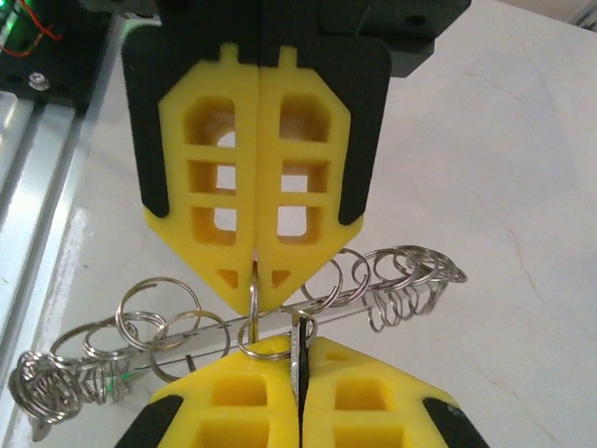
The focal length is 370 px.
### Determine the distance from the point at x=31, y=95 to the point at x=183, y=206. Give it in centimetres. A rough figure will do. Answer in JSON.
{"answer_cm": 30}

### In this image, is the point at x=31, y=95 over 10 cm away from the camera? Answer in JSON.
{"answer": true}

### Find the distance between the point at x=183, y=206 and the camera. Give it in centimetres. A rough figure will do. Answer in JSON.
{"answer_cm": 8}

### Which one is deeper in the image, the point at x=539, y=174 or the point at x=57, y=370? Answer in JSON.
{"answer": "point at x=539, y=174"}

### Please determine how far apart the point at x=20, y=302 and the point at x=561, y=57 are. Give it in centimetres. A rough figure will do. Answer in JSON.
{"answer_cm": 73}

### Compare the point at x=110, y=203 with the point at x=561, y=57: which one is closer to the camera? Answer in JSON.
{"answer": "point at x=110, y=203"}

### The point at x=20, y=302 is how far from the camera? Give it in centimetres. A rough figure will do. Answer in JSON.
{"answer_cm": 24}

### Tell me the distance between the point at x=110, y=203 and the point at x=539, y=174. Give it in centimetres. A rough figure will do. Answer in JSON.
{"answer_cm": 46}

